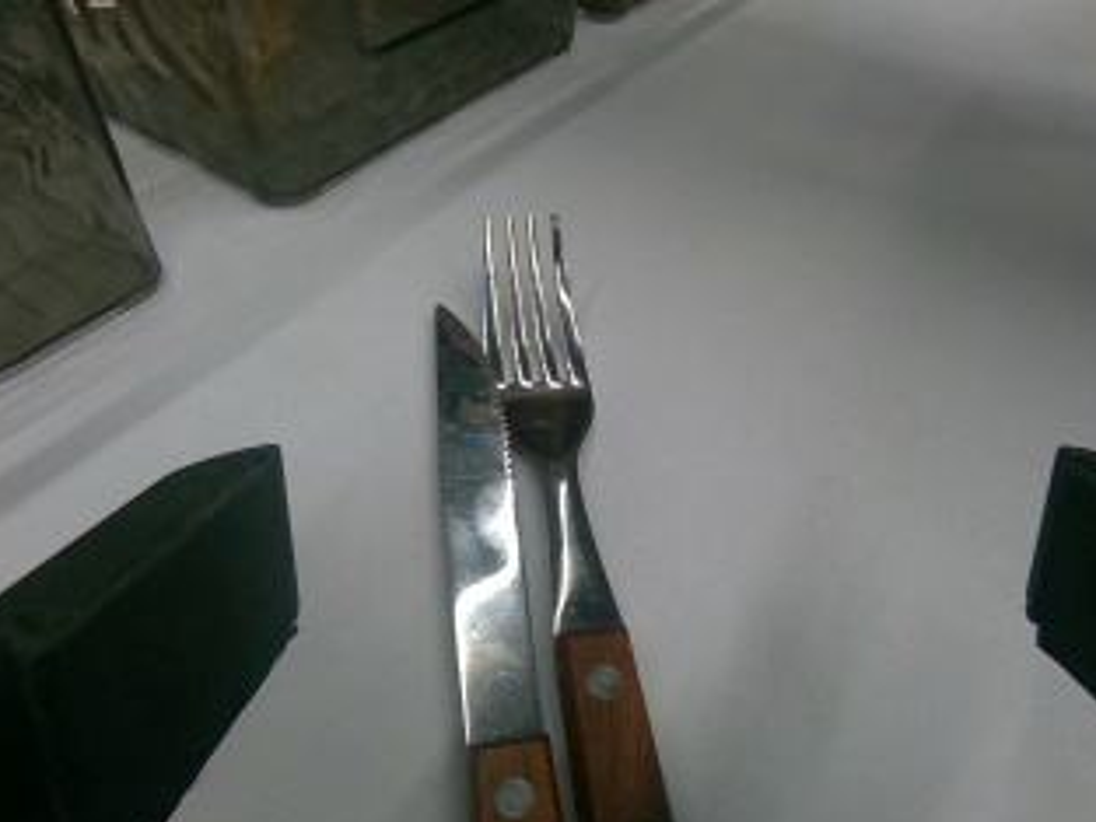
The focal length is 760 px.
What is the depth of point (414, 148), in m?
0.241
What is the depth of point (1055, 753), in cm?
13.8
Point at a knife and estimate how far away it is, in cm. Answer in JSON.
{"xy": [512, 764], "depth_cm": 11.8}
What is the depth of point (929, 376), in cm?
20.0
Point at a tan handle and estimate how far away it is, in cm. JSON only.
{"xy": [611, 732], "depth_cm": 12.2}
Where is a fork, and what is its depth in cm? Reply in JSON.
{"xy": [533, 341], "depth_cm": 19.2}
